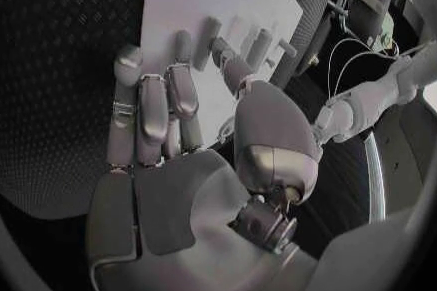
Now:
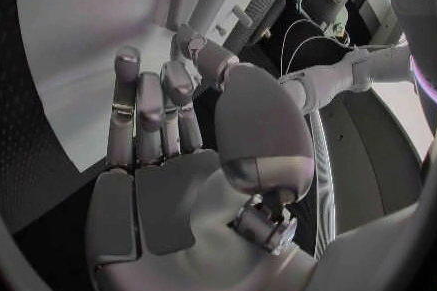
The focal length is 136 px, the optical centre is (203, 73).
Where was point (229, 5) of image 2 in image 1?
[276, 41]
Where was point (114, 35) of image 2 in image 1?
[195, 68]
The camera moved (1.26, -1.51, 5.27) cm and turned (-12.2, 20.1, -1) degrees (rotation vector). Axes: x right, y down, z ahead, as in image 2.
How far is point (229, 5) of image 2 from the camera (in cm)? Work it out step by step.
Same point in image 1: (276, 41)
Lens distortion: too large to triangulate
Depth by eye ≈ 25.5 cm
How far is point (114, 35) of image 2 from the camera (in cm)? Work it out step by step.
Same point in image 1: (195, 68)
Lens distortion: too large to triangulate
Depth by eye ≈ 11.2 cm
